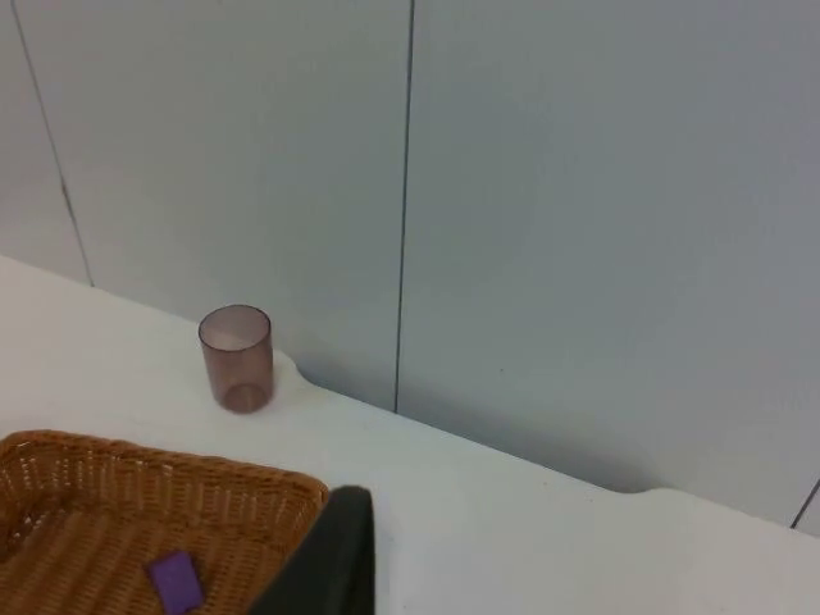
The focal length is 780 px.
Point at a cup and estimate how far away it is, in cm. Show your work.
Position in the image: (237, 358)
Edges: (232, 305), (240, 412)
Size in the image = √((240 − 232)² + (412 − 305)²) = 107 px
True size ≈ 11.1 cm
Distance from the camera = focal length × true size ÷ size in the image = 780 × 11.1 ÷ 107 = 80.9 cm
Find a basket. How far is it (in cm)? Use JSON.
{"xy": [130, 506], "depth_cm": 69.5}
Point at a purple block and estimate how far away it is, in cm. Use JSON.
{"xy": [173, 581], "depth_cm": 62.3}
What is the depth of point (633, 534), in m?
0.728
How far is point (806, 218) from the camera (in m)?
0.550
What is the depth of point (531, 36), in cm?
55.1
